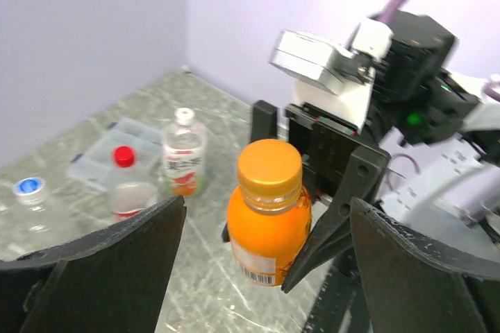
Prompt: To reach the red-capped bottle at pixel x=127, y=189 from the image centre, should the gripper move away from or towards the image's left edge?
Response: Towards.

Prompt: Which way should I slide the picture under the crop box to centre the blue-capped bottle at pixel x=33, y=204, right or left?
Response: Right.

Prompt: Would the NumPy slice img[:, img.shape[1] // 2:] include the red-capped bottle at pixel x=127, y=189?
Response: No.

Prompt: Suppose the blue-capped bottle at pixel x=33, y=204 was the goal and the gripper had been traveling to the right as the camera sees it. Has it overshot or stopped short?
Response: Overshot.

